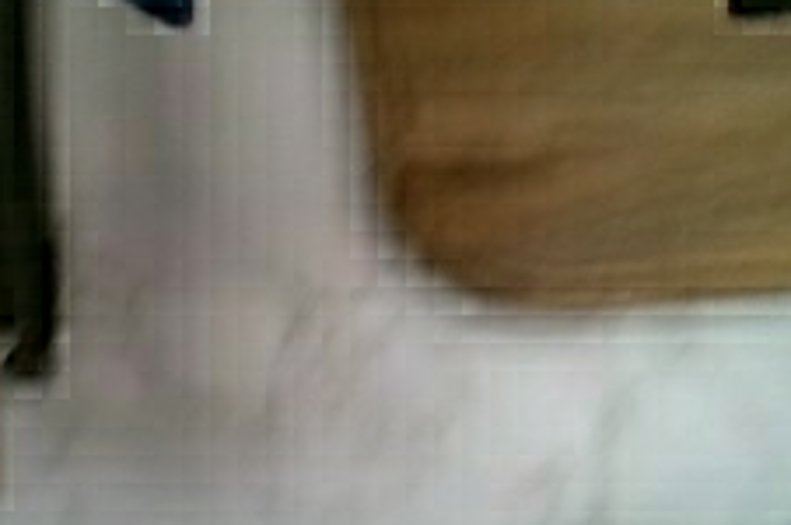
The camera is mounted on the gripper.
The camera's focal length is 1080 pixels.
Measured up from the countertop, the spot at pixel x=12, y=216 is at 10 cm.
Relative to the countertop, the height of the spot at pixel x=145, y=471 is 0 cm.
